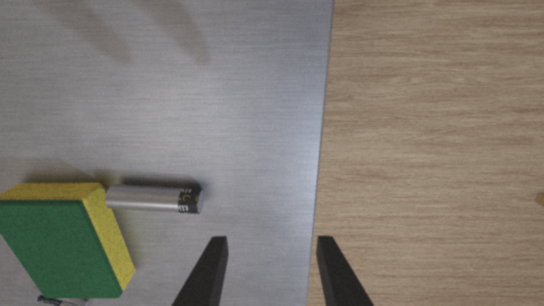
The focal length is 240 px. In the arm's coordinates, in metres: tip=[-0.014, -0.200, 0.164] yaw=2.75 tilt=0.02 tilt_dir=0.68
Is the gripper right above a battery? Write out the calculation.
Battery: at (155, 199)
Spot straight below the gripper: (273, 157)
Error right in the image ≈ -0.084 m
Error up in the image ≈ -0.025 m
Image right, in the arm's axes = (cos(yaw), sin(yaw)) = (cos(2.75), sin(2.75)) = (-0.924, 0.382)
Image up, in the arm's axes = (-sin(yaw), cos(yaw)) = (-0.382, -0.924)
Move = error right × image right + error up × image up = -0.084 × (-0.924, 0.382) + (-0.025) × (-0.382, -0.924) = (0.087, -0.009) m
Goal = tip + move = (-0.014, -0.200) + (0.087, -0.009) = (0.073, -0.209) m
Length of the move = √(0.087² + (-0.009)²) = 0.087 m
Lined up (within 0.02 m)? 0.087 ≥ 0.02, so no
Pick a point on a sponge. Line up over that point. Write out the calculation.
Sponge: at (66, 239)
Spot straight below the gripper: (273, 157)
Error right in the image ≈ -0.148 m
Error up in the image ≈ -0.053 m
Image right, in the arm's axes = (cos(yaw), sin(yaw)) = (cos(2.75), sin(2.75)) = (-0.924, 0.382)
Image up, in the arm's axes = (-sin(yaw), cos(yaw)) = (-0.382, -0.924)
Move = error right × image right + error up × image up = -0.148 × (-0.924, 0.382) + (-0.053) × (-0.382, -0.924) = (0.157, -0.008) m
Goal = tip + move = (-0.014, -0.200) + (0.157, -0.008) = (0.143, -0.208) m
Length of the move = √(0.157² + (-0.008)²) = 0.157 m
Lined up already (within 0.02 m)? 0.157 ≥ 0.02, so no
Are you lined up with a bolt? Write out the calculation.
Bolt: at (59, 302)
Spot straight below the gripper: (273, 157)
Error right in the image ≈ -0.213 m
Error up in the image ≈ -0.159 m
Image right, in the arm's axes = (cos(yaw), sin(yaw)) = (cos(2.75), sin(2.75)) = (-0.924, 0.382)
Image up, in the arm's axes = (-sin(yaw), cos(yaw)) = (-0.382, -0.924)
Move = error right × image right + error up × image up = -0.213 × (-0.924, 0.382) + (-0.159) × (-0.382, -0.924) = (0.258, 0.066) m
Goal = tip + move = (-0.014, -0.200) + (0.258, 0.066) = (0.244, -0.134) m
Length of the move = √(0.258² + 0.066²) = 0.266 m
Lined up (within 0.02 m)? 0.266 ≥ 0.02, so no
